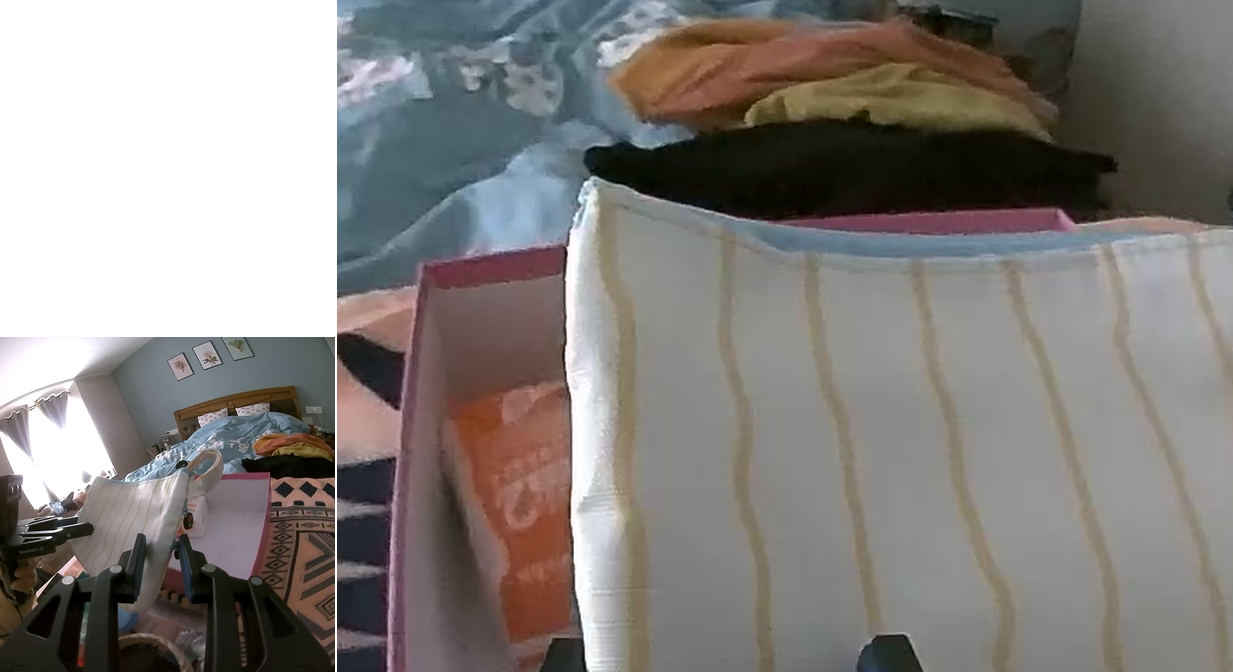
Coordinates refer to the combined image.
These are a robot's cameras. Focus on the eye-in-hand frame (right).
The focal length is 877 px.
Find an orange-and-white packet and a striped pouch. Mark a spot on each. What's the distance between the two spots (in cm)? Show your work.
Orange-and-white packet: pixel (510, 535), depth ~ 28.9 cm
Striped pouch: pixel (999, 549), depth ~ 14.0 cm
Difference in the image plane ~ 12.0 cm
Depth difference = 28.9 - 14.0 = 14.9 cm
Total distance = sqrt(difference in the image plane**2 + depth difference**2) = sqrt(12.0**2 + 14.9**2) = 19.1 cm
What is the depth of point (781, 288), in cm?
14.5
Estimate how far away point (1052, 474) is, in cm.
14.6
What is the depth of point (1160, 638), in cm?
13.8
